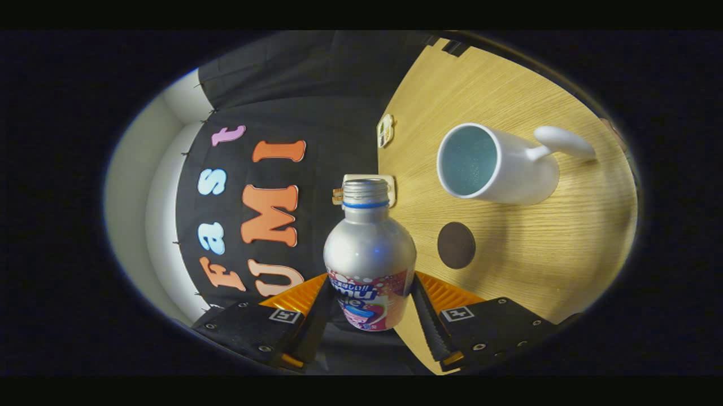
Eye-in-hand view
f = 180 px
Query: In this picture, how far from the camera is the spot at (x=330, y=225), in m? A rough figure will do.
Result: ~0.71 m
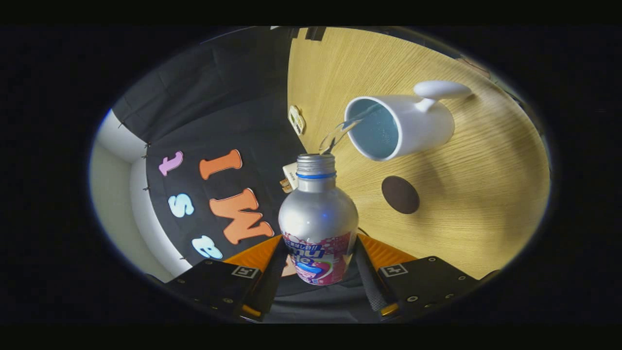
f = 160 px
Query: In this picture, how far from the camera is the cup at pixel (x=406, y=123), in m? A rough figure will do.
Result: ~0.08 m
